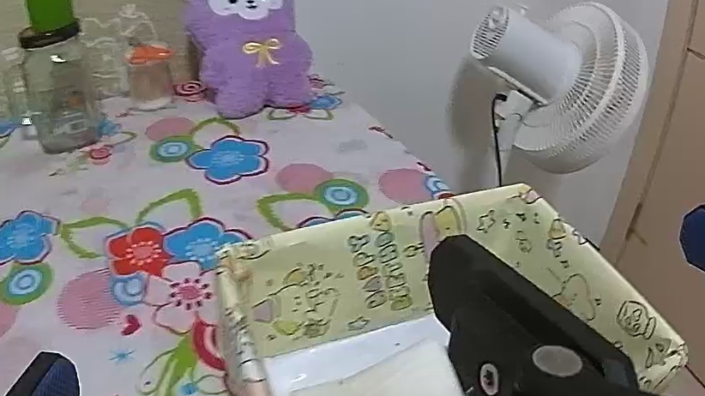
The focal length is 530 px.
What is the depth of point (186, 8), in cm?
60.8
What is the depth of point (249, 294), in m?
0.275
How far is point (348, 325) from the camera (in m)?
0.308
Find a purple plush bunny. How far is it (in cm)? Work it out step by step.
Pixel: (241, 18)
Opposite edges: (199, 47), (294, 20)
Size in the image = √((294 − 199)² + (47 − 20)²) = 99 px
Real size ≈ 12.0 cm
Distance = focal length × real size / size in the image = 530 × 12.0 / 99 = 64.2 cm
